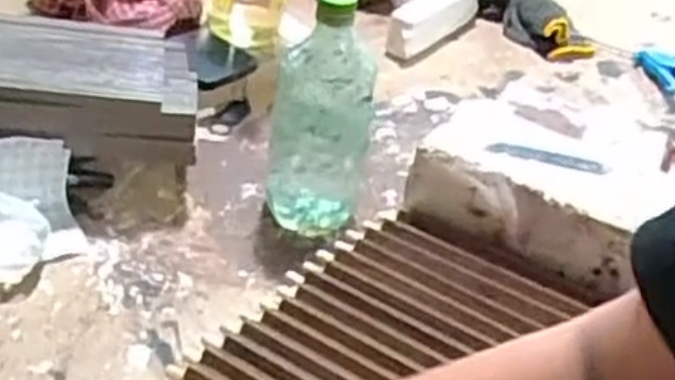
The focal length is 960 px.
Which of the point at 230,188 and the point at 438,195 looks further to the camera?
the point at 230,188

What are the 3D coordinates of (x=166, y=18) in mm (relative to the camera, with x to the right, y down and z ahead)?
(-178, -178, 982)

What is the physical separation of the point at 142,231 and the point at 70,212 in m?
0.07

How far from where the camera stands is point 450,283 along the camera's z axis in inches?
27.99

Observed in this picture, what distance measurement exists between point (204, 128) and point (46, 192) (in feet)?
0.62

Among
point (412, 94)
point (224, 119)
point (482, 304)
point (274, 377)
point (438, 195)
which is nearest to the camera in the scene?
point (274, 377)

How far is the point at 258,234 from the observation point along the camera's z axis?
80.9cm

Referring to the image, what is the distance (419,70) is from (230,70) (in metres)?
0.25

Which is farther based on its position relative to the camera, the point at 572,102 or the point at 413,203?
the point at 572,102

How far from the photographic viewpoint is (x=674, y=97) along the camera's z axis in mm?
1128

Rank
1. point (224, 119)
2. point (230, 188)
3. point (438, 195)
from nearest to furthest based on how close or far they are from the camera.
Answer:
point (438, 195), point (230, 188), point (224, 119)

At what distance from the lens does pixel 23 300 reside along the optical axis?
0.70 meters

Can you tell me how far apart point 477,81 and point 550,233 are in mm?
423

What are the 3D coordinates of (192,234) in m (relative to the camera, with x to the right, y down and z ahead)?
(-0.120, 0.037, 0.793)

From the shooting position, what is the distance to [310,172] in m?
0.78

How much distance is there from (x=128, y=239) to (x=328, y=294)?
0.19 meters

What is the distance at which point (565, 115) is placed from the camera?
1.05 meters

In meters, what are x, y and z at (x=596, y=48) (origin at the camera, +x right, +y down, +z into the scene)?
(0.331, -0.181, 1.220)

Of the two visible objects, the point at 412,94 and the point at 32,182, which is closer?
the point at 32,182

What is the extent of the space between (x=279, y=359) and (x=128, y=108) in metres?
0.26

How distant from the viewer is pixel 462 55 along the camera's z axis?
114.9cm

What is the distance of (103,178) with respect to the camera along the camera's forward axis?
0.81 meters

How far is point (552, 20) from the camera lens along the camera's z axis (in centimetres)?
120.5
